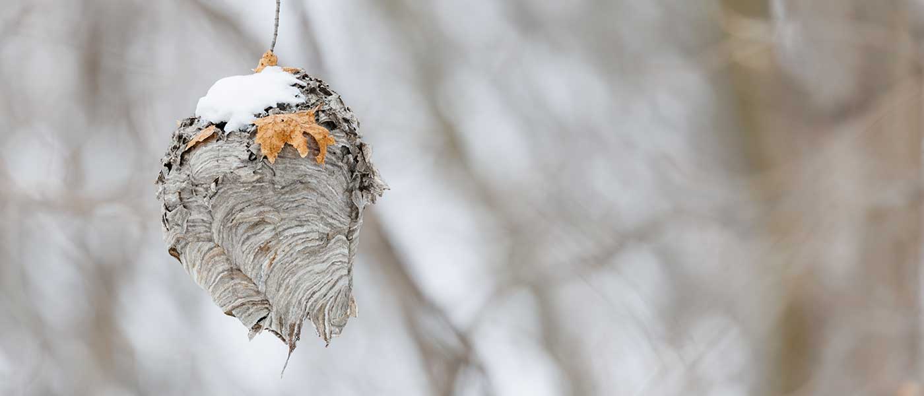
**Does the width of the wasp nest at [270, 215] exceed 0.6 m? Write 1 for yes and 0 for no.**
0

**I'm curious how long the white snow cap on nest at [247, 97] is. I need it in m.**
It's about 0.12 m long.

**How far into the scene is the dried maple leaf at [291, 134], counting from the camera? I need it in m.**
Roughly 1.42 m from the viewpoint.

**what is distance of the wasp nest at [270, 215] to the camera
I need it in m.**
Estimated at 1.45 m.

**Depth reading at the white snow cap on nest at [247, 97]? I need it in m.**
1.46 m.

